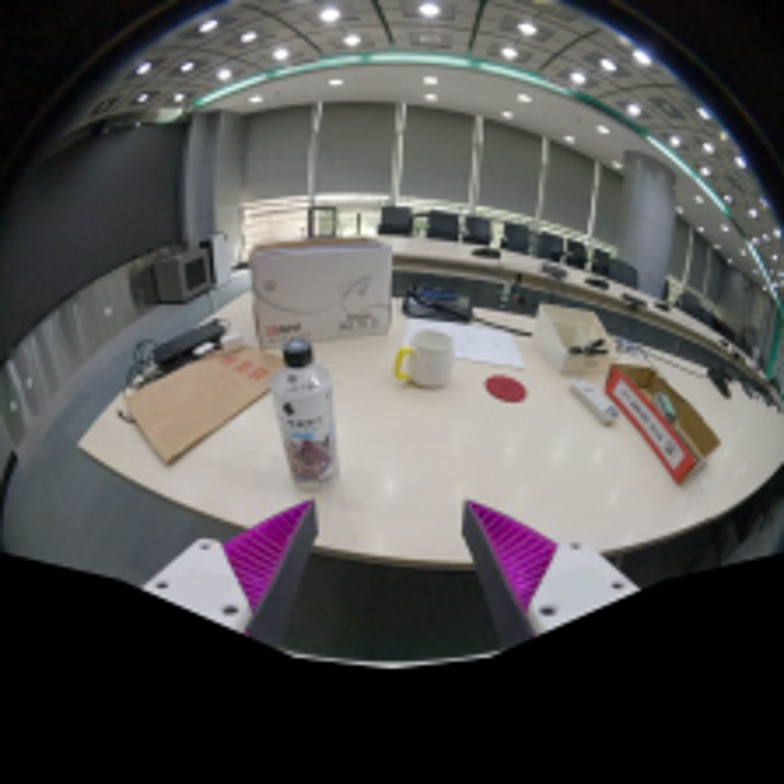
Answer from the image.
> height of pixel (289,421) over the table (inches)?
4.7 inches
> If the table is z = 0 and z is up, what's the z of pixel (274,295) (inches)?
5.1 inches
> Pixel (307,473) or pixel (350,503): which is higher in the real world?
pixel (307,473)
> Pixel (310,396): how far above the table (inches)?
5.8 inches
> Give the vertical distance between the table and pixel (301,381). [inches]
6.3 inches
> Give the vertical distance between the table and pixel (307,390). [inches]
6.0 inches
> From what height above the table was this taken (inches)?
12.8 inches
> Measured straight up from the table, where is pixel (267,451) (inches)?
0.0 inches
